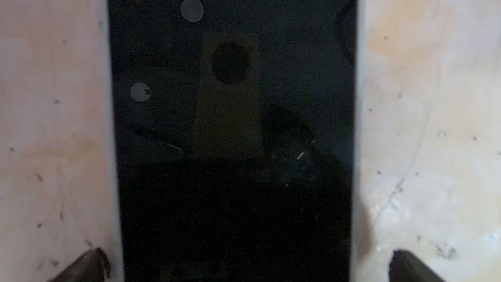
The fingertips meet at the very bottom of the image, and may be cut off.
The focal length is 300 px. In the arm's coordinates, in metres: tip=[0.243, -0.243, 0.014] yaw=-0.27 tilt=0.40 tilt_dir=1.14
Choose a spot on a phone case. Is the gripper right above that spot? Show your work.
Phone case: at (357, 66)
Spot straight below the gripper: (244, 267)
Offset right in the picture ≈ 0.036 m
Offset up in the picture ≈ 0.060 m
Picture right, in the arm's axes = (cos(yaw), sin(yaw)) = (cos(-0.27), sin(-0.27)) = (0.964, -0.267)
Picture up, in the arm's axes = (-sin(yaw), cos(yaw)) = (0.267, 0.964)
Move = offset right × picture right + offset up × picture up = 0.036 × (0.964, -0.267) + 0.060 × (0.267, 0.964) = (0.051, 0.048) m
Goal = tip + move = (0.243, -0.243) + (0.051, 0.048) = (0.294, -0.195) m
Length of the move = √(0.051² + 0.048²) = 0.070 m
Lined up (within 0.02 m)? 0.070 ≥ 0.02, so no
